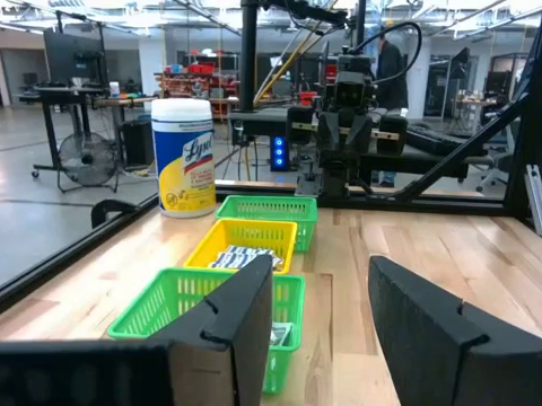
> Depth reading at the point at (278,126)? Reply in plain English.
Estimated at 1.193 meters.
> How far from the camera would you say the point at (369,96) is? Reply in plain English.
Depth: 0.560 meters.
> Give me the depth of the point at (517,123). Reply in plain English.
Looks like 0.776 meters.
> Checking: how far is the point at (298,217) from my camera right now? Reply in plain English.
The point at (298,217) sits about 0.675 meters away.
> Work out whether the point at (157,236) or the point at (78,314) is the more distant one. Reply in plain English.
It would be the point at (157,236).
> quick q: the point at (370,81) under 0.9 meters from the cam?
yes
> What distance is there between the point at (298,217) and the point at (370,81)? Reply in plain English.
Looks like 0.264 meters.
